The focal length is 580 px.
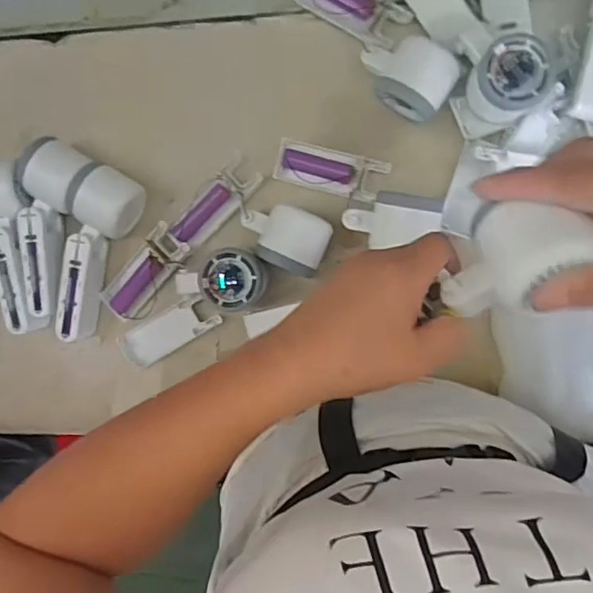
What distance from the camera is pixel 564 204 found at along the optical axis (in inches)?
10.58

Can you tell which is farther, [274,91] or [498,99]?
[274,91]

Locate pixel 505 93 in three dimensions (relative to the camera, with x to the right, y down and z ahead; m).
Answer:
(0.166, -0.161, 0.459)

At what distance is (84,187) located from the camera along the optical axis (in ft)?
1.699

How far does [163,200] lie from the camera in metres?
0.570

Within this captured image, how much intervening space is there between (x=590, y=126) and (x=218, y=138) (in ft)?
1.104

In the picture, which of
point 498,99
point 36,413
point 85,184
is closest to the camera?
point 498,99

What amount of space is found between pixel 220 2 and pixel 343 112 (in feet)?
0.506

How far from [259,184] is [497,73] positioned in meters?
0.224

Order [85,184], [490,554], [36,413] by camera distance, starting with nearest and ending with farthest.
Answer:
1. [490,554]
2. [85,184]
3. [36,413]

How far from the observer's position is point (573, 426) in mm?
540

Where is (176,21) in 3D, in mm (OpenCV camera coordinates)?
(-114, -263, 551)

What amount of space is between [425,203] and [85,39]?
0.363m

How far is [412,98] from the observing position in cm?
49.6

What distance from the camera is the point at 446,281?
31.2cm

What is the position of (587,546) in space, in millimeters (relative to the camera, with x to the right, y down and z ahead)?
(104, 89, 206)

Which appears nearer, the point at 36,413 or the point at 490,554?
the point at 490,554

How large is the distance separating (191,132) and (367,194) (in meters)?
0.184

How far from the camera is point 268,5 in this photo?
540 millimetres

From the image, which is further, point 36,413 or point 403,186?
point 36,413

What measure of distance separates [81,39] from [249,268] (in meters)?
0.283

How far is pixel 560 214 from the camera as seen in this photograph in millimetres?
271

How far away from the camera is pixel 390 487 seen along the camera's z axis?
25.9 centimetres
